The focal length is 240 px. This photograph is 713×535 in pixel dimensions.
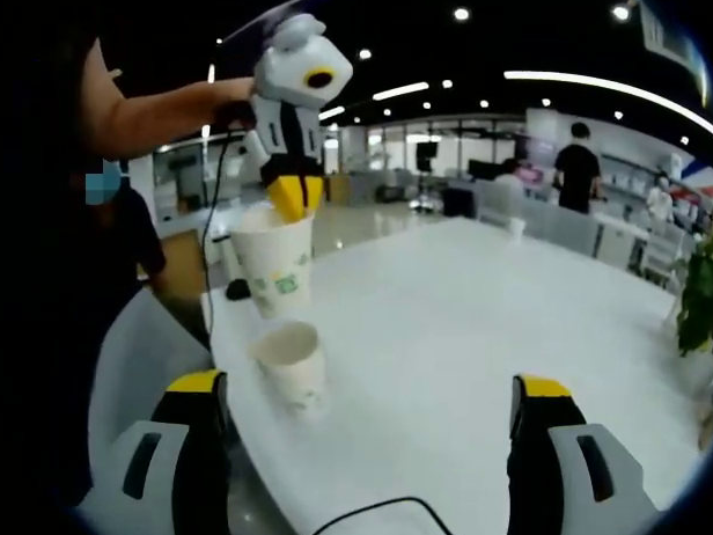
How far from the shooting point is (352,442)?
22.9 cm

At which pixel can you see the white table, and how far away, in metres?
[471, 323], 0.422 metres

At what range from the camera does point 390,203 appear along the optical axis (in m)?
5.974

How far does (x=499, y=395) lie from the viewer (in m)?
0.262

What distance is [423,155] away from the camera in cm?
478.5

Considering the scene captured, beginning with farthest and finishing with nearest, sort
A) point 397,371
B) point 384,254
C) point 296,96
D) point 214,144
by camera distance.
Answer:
point 214,144, point 384,254, point 397,371, point 296,96

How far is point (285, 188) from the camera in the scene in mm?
197

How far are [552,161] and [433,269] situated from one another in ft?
9.979

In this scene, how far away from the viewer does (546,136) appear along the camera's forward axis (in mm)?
3367

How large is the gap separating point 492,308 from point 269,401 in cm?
45.5

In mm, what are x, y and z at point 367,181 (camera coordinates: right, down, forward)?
(252, -2049, 5553)

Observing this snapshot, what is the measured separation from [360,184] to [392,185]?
0.977 meters

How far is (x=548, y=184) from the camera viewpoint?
7.494 feet

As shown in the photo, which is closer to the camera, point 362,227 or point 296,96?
point 296,96

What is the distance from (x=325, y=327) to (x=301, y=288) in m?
0.257

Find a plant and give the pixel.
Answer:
(700, 288)

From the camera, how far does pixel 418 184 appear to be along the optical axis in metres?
5.791

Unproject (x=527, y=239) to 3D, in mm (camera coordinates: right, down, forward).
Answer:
(767, -131, 903)

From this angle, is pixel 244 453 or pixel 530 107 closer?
pixel 244 453

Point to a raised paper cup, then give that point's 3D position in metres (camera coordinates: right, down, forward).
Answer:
[271, 261], at (-0.064, -0.005, 0.177)
